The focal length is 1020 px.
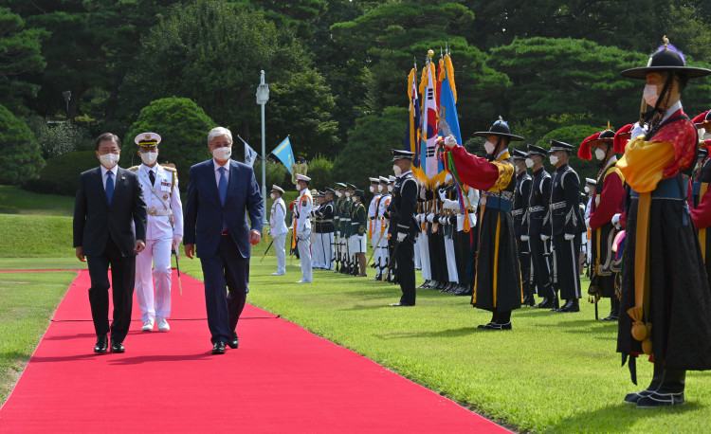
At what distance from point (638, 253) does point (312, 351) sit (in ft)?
12.2

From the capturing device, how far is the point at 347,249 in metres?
24.8

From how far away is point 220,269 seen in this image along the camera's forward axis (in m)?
9.26

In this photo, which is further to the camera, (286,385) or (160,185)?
(160,185)

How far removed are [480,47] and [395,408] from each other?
51.1 metres

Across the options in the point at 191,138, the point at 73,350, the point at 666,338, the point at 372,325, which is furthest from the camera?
the point at 191,138

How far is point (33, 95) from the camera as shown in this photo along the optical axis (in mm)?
53312

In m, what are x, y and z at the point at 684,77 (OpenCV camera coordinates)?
(2.02, -0.86, 6.22)

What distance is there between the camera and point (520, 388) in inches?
272

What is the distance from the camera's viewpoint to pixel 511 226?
1072 centimetres

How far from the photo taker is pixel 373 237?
24172 mm

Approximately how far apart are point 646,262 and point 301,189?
16.8 metres

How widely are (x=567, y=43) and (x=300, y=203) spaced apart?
1047 inches

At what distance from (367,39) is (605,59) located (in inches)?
465

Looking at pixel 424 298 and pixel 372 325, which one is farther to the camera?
pixel 424 298

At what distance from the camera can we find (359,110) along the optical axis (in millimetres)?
58969

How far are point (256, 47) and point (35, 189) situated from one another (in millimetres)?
13450

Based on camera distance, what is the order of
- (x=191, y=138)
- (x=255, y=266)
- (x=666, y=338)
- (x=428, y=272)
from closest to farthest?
(x=666, y=338), (x=428, y=272), (x=255, y=266), (x=191, y=138)

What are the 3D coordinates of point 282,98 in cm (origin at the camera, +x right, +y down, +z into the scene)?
(-397, -643, 5491)

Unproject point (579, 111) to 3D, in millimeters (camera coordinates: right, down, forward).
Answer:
(9686, -4566, 43875)

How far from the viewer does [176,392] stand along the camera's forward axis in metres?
6.95

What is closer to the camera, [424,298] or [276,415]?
[276,415]

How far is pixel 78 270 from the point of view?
25.6 meters
